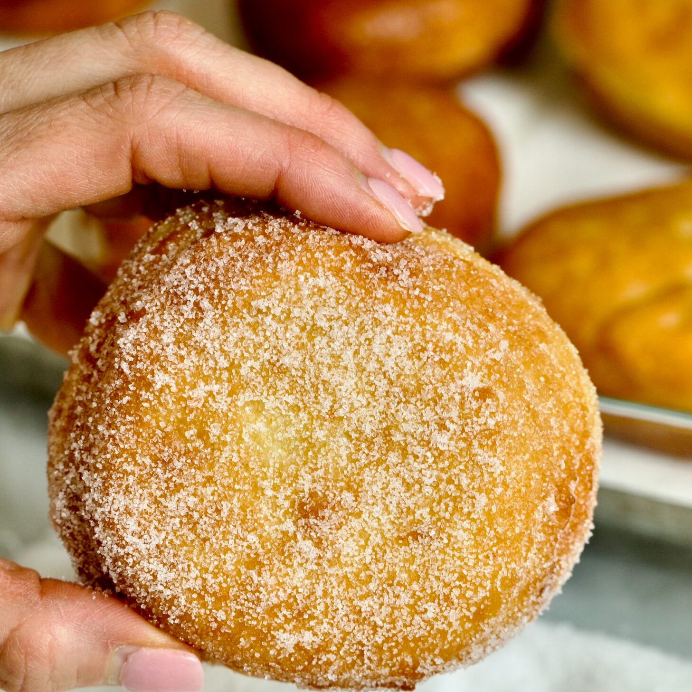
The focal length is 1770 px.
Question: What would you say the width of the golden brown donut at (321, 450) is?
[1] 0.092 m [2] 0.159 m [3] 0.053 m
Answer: [1] 0.092 m

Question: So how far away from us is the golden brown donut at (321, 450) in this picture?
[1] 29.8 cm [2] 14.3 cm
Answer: [1] 29.8 cm

